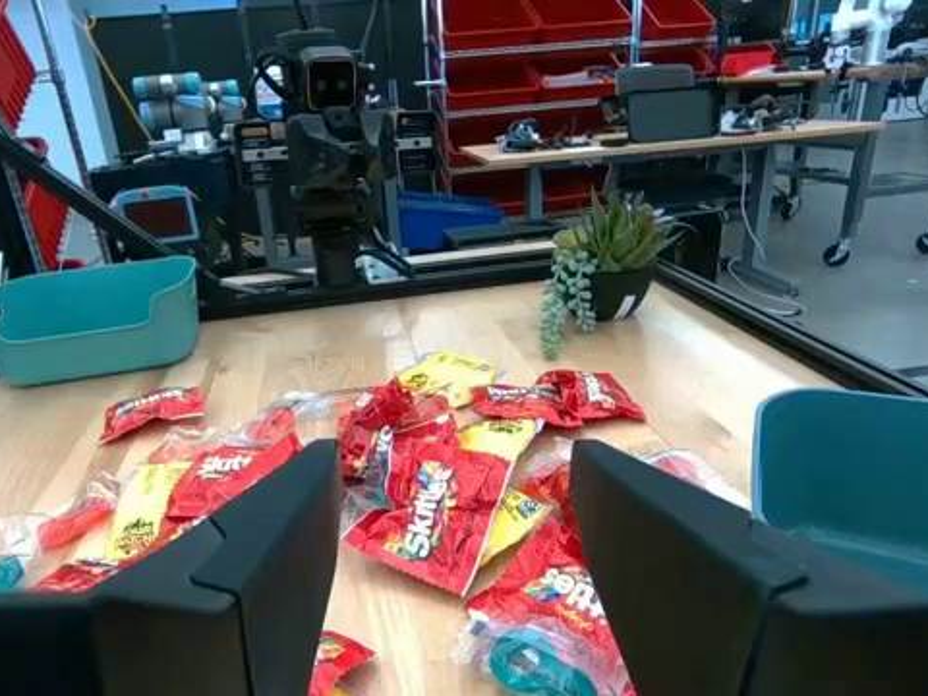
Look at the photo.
remaining stroke from fingertips to the red candy packet at [167, 405] - 0.366 meters.
the yellow packet at [149, 486] L-R distance from jaws - 0.167 meters to the left.
the blue bin at [884, 470] lateral offset from the jaws - 0.218 meters to the right.
the blue bin at [884, 470] depth (from camera) - 0.294 meters.
gripper advance to level with the yellow packet at [149, 486] - 0.239 meters.
the red candy packet at [167, 405] L/R of the gripper - Left.
the blue bin at [884, 470] vertical offset from gripper line, end-effector frame - 0.099 meters down.
